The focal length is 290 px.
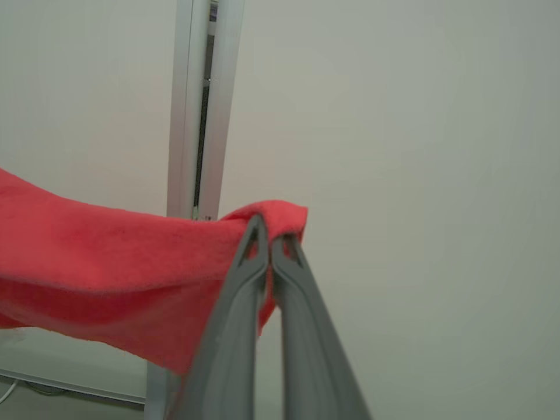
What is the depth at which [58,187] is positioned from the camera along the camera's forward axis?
1.336 ft

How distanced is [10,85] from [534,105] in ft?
2.227

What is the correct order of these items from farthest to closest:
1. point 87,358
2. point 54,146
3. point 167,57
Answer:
point 87,358
point 54,146
point 167,57

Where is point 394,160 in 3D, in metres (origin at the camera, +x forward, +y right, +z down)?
(0.382, 0.151, -0.066)

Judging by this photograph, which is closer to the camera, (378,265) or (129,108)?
(129,108)

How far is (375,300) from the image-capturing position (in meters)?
0.460

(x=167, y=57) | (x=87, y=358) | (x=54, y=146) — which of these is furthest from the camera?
(x=87, y=358)

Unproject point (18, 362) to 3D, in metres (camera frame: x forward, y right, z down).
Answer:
(0.529, -0.513, 0.301)

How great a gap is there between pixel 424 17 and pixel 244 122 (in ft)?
0.804

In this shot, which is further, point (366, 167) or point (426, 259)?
point (426, 259)

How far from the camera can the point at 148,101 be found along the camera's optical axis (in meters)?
0.364

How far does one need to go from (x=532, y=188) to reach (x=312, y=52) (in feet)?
1.141

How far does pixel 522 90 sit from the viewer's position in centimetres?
34.6

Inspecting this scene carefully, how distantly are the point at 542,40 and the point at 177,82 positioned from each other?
17.50 inches

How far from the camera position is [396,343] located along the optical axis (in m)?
0.489

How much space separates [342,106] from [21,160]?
0.456 m

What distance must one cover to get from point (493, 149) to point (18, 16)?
62.9 cm

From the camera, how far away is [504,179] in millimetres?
385

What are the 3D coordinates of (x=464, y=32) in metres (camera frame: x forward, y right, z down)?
(0.328, 0.215, -0.207)

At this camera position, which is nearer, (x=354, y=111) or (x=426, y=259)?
(x=354, y=111)

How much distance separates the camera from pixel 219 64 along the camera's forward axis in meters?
0.351

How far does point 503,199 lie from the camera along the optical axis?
1.294ft

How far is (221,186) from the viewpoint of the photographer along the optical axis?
0.406 meters
